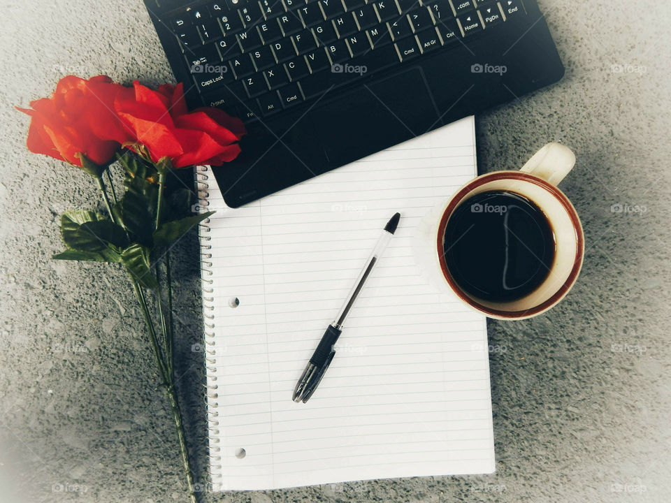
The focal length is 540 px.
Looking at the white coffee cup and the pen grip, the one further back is the pen grip.
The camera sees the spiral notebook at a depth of 387 millimetres.
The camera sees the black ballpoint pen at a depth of 379 millimetres.
